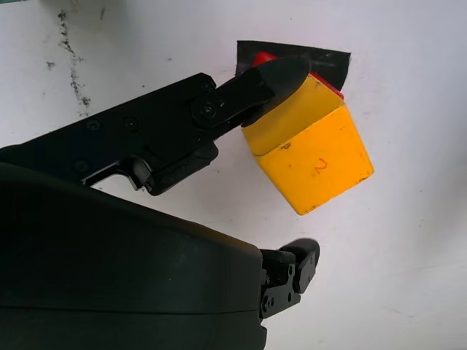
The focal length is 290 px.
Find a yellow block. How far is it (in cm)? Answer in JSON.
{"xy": [305, 144], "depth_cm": 12.9}
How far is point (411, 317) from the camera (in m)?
0.519
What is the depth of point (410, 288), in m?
0.449
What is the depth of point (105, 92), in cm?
19.3
